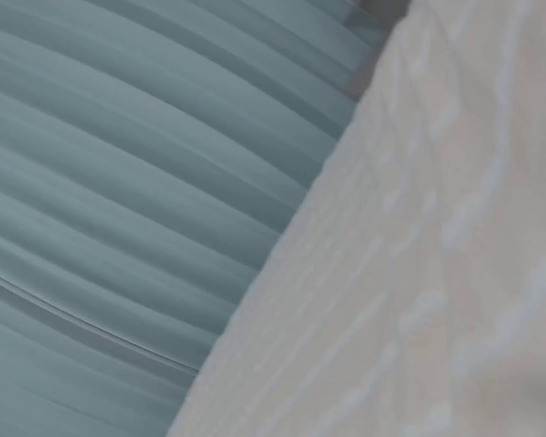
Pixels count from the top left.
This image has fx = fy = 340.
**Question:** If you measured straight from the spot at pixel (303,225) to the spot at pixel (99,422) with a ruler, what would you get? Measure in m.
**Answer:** About 1.68 m.

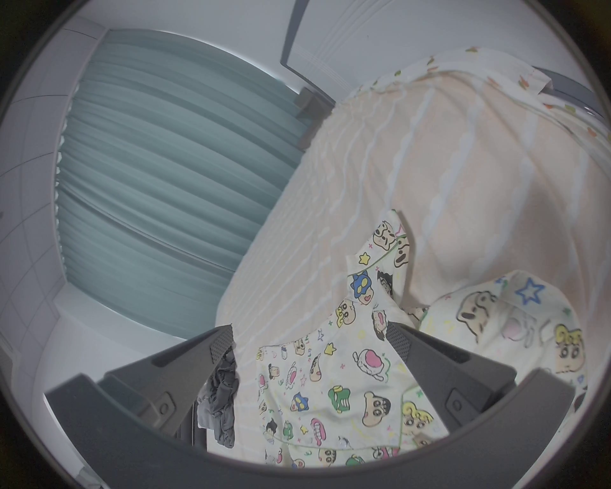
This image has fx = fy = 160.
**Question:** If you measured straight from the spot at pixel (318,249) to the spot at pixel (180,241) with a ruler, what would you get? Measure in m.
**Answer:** About 1.51 m.

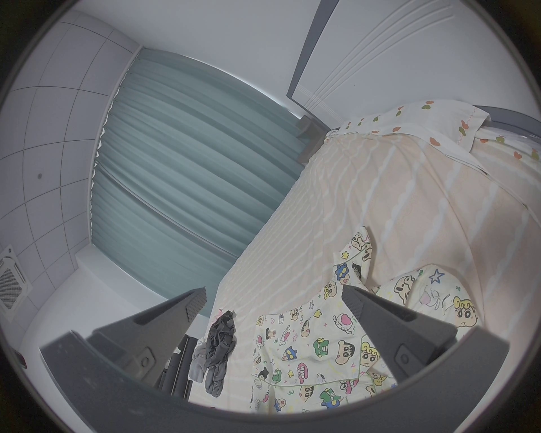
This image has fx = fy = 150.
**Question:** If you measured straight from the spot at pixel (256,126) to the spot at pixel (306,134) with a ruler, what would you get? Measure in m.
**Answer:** About 0.49 m.

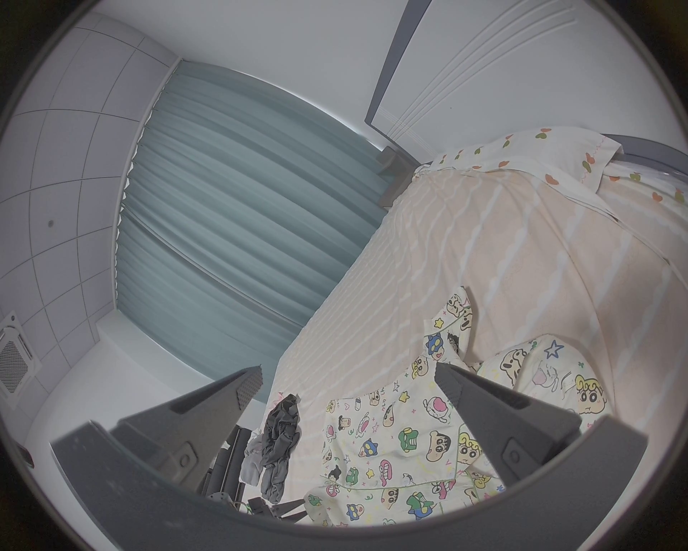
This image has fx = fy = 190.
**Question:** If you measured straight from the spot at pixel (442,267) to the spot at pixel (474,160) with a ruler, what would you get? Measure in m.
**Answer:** About 0.30 m.

